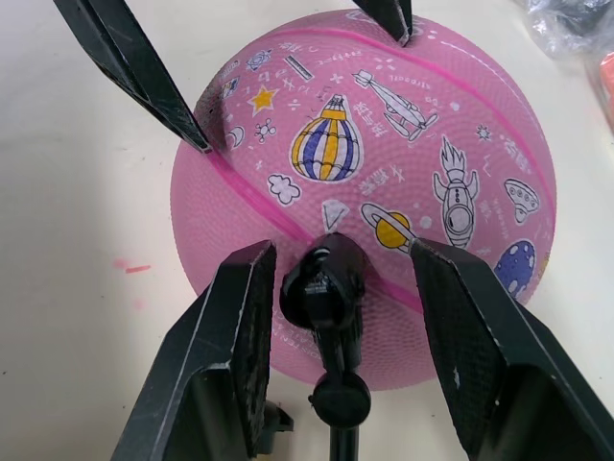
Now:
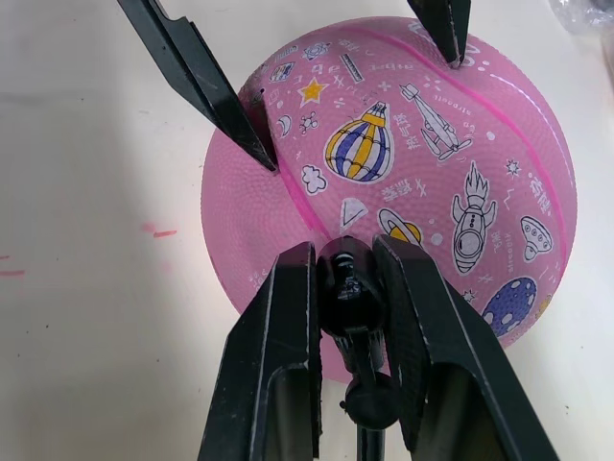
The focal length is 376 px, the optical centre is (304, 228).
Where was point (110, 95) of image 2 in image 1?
[88, 134]
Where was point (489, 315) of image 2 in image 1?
hidden
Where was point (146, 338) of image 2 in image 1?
[110, 384]
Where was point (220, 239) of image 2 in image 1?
moved
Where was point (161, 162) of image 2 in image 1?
[137, 197]
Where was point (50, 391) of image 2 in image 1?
out of view
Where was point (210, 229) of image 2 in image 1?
moved
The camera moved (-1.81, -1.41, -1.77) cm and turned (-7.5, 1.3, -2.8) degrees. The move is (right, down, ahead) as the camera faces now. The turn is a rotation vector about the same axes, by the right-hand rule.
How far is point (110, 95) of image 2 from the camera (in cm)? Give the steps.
In image 1: (88, 134)
Lens distortion: small
Corrected for the turn = (88, 134) rotated by (7.5, -1.3, 2.8) degrees = (73, 66)
Disparity in x = 73 - 110 = -37 px
Pixels from centre = 73 - 304 = -231 px
Depth = (focal length * move right - pixels from centre * move ahead) / disparity = (376 * (-1.81) - (-231) * (-1.77)) / (-37) = (-680.56 - 408.87) / (-37) = -1089.43 / (-37) = 29.4 cm
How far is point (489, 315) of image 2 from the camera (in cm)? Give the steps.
In image 1: hidden, so can't triangulate
Estimated depth ≈ 12.0 cm
